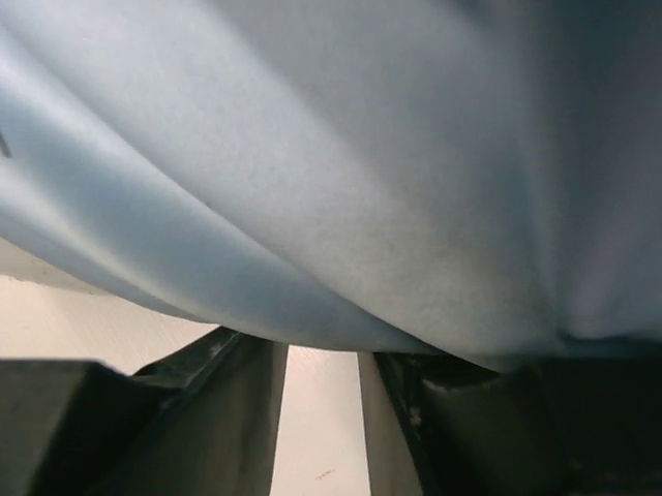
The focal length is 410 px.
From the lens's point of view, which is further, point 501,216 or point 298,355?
point 298,355

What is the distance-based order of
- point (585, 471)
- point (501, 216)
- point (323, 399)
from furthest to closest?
point (323, 399) → point (501, 216) → point (585, 471)

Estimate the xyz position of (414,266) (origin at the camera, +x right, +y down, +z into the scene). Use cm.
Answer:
(1.4, 0.3, 6.5)

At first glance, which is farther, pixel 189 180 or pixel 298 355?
pixel 298 355

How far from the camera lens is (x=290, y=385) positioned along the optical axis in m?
0.312

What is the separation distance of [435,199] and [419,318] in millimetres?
22

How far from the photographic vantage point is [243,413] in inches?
3.23

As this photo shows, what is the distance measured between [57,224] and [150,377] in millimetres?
32

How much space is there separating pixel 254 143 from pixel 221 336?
0.168 feet

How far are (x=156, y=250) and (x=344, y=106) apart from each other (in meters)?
0.043

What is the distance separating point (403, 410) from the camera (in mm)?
71

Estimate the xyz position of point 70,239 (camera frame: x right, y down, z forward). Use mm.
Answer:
(-47, -1, 73)

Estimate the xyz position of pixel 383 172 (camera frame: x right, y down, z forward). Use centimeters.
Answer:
(0.8, -1.1, 6.0)

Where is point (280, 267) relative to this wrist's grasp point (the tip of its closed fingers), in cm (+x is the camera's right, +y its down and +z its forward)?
(-0.6, -1.5, -7.6)

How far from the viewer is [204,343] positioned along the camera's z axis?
0.090 meters

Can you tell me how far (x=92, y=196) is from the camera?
0.227 feet

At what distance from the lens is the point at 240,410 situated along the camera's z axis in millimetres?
79

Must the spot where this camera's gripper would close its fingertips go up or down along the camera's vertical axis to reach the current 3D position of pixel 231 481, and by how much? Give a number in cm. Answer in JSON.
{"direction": "down", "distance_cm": 2.7}

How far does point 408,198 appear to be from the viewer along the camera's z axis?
61 millimetres

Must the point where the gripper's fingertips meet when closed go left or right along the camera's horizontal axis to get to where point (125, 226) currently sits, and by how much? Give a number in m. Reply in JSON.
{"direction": "left", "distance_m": 0.034}

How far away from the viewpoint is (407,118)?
0.057 metres

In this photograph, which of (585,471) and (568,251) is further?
(568,251)

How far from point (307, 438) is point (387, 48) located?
1.012ft

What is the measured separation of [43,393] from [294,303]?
0.048 meters

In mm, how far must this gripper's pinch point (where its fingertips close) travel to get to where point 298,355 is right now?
176

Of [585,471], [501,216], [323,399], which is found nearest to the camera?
[585,471]

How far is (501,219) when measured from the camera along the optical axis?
0.062 meters
